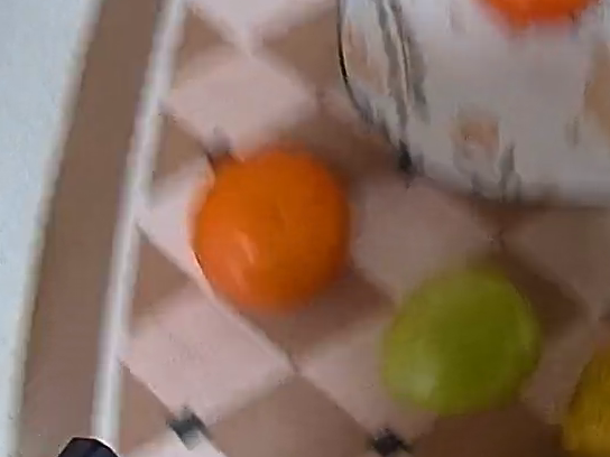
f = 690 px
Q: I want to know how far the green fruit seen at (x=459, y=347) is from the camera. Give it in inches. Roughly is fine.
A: About 9 in from the camera.
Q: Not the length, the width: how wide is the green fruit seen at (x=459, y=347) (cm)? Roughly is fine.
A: Just about 6 cm.
